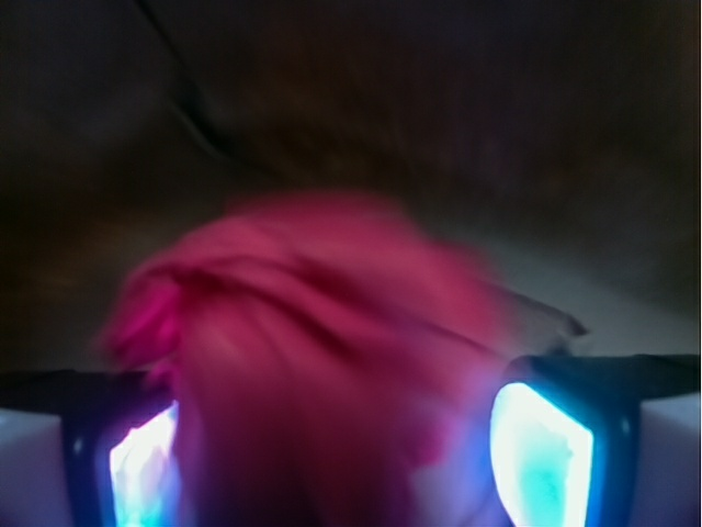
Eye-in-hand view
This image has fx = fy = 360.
| distance camera to the point at x=95, y=317 | 9.6 cm. |
